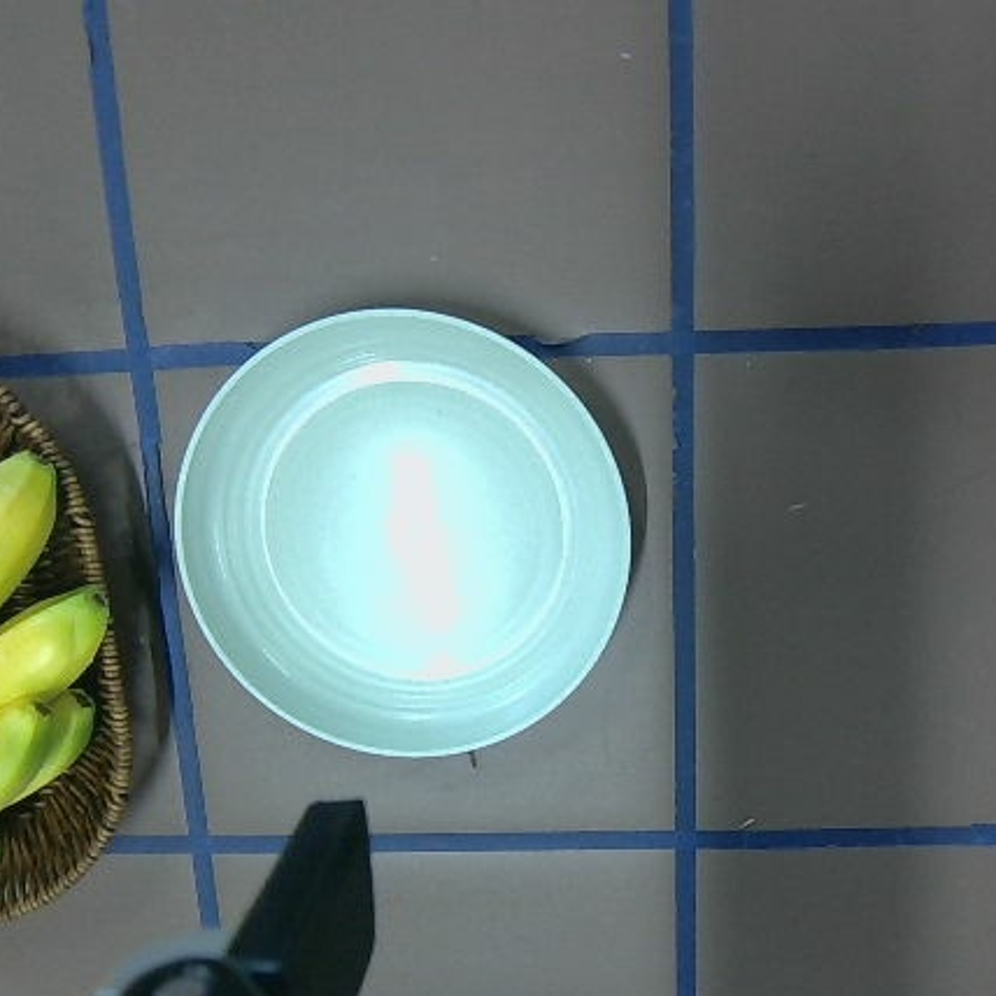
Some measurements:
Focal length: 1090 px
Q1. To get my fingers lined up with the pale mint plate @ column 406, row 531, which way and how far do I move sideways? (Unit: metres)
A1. About 0.113 m to the left.

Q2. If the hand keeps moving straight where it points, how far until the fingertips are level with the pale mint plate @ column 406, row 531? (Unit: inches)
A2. Still 12.8 in.

